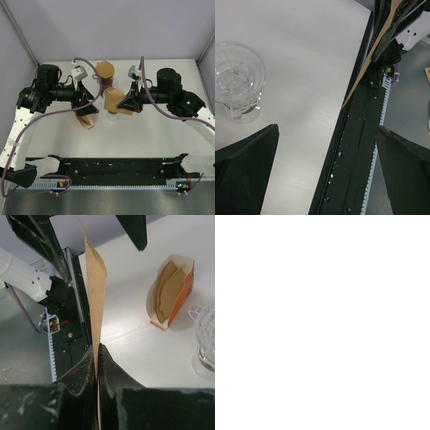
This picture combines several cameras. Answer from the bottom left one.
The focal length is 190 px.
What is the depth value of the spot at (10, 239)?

About 26.8 in

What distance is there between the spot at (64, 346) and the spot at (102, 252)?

About 14.7 in

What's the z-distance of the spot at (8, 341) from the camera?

About 26.0 in

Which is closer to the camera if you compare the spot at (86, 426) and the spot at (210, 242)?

The spot at (86, 426)

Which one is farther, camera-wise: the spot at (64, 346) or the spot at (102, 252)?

The spot at (102, 252)

